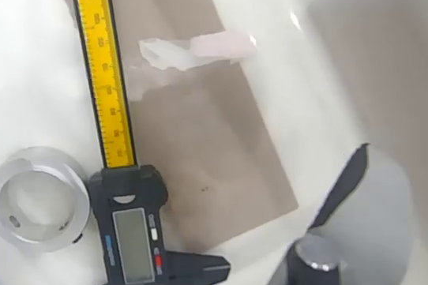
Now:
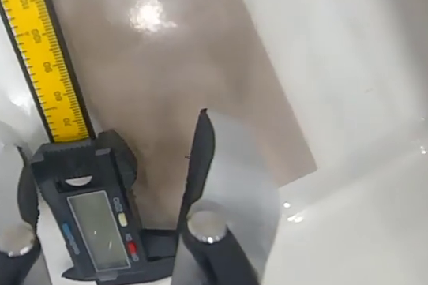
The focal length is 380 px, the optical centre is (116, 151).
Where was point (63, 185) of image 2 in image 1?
[111, 202]
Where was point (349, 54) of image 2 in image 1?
[318, 122]
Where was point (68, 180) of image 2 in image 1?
[116, 197]
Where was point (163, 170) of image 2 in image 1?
[183, 201]
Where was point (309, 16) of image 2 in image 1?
[290, 94]
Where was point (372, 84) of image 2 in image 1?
[335, 144]
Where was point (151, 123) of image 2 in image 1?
[178, 162]
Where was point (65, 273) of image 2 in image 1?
out of view
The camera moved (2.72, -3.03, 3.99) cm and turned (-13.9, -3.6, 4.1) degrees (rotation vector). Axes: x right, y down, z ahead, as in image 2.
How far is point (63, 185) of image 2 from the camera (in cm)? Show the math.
Same point in image 1: (111, 202)
Lens distortion: small
With the camera's turn undone = (111, 202) rotated by (13.9, 3.6, -4.1) degrees = (135, 109)
Disparity in y = 109 − 185 = -76 px
Pixels from centre = 109 − 151 = -42 px
Depth = (focal length × move down − pixels from centre × move ahead) ÷ disparity = (380 × (-3.03) − (-42) × 3.99) ÷ (-76) = (-1151.4 − (-167.58)) ÷ (-76) = -983.82 ÷ (-76) = 12.9 cm
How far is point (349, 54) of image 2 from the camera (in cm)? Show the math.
Same point in image 1: (318, 122)
Lens distortion: too large to triangulate
Estimated depth ≈ 12.0 cm
